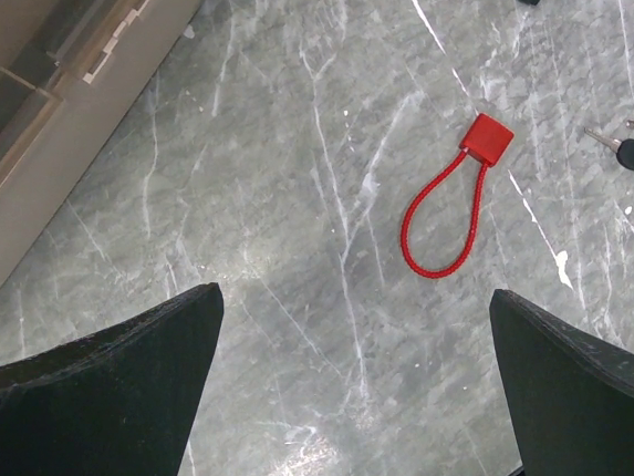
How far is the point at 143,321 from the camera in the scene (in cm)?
11.4

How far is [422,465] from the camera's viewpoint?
368 millimetres

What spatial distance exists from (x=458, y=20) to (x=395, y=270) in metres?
0.221

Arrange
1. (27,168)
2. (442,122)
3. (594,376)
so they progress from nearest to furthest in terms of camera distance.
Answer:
(594,376) < (27,168) < (442,122)

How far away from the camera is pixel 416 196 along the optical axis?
0.380 meters

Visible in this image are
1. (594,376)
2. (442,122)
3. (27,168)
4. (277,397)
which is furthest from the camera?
(442,122)

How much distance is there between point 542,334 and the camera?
9.8 centimetres

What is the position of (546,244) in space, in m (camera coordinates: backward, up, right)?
(-0.387, -0.005, 0.195)

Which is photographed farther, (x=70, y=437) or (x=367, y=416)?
(x=367, y=416)

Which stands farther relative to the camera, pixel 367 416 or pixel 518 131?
pixel 518 131

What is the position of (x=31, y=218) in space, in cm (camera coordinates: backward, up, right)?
(-32.8, 1.2, -18.1)

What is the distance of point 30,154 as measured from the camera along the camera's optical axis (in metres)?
0.270

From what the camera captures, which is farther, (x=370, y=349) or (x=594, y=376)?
(x=370, y=349)

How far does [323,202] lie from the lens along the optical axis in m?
0.379

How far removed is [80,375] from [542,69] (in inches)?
16.93

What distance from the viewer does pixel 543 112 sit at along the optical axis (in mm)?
396

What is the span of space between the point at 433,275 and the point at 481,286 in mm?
45

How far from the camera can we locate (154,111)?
0.377 metres

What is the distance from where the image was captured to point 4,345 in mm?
359

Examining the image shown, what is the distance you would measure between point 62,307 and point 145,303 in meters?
0.056

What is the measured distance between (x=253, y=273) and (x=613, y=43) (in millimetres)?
379

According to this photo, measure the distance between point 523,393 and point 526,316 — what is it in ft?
0.063

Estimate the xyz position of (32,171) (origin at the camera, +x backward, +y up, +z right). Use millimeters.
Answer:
(-285, 37, -157)
